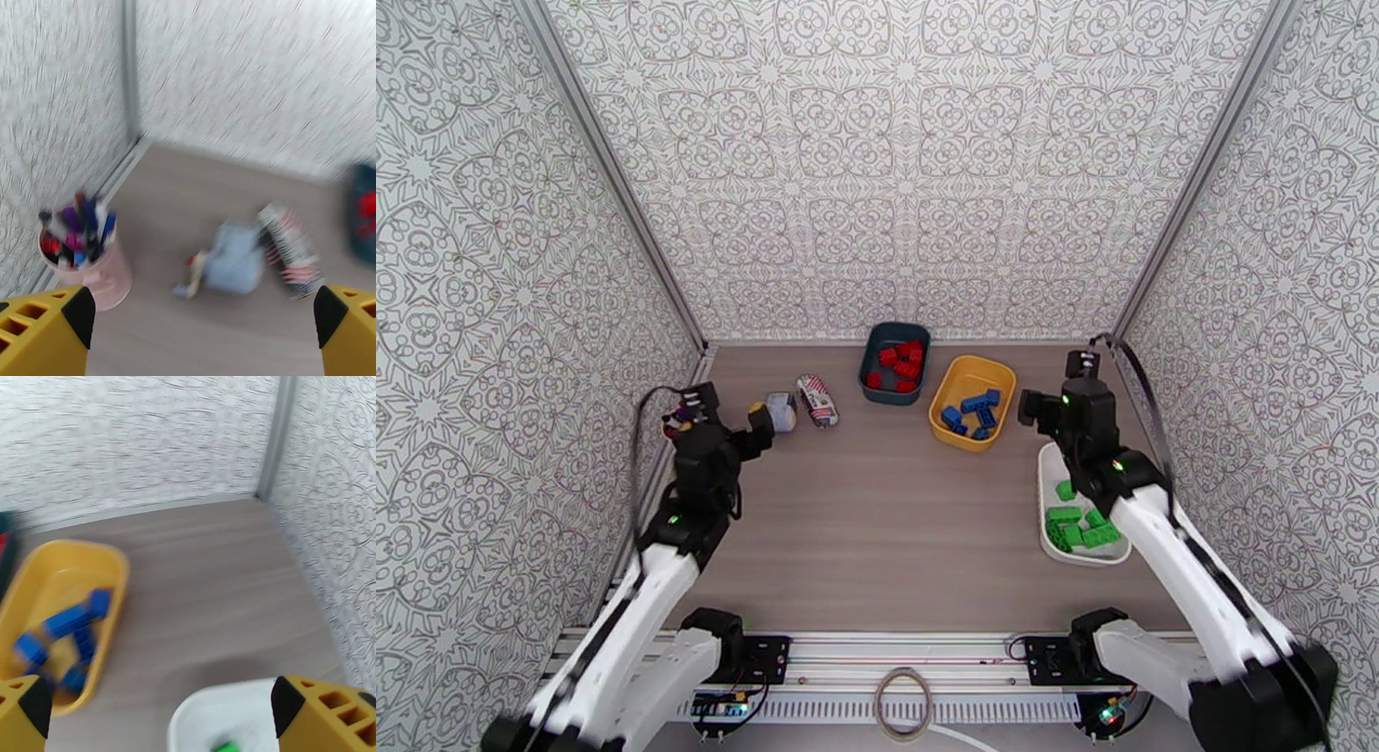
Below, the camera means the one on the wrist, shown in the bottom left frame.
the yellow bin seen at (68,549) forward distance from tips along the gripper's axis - 30.5 cm
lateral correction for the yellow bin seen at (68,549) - left: 15.6 cm
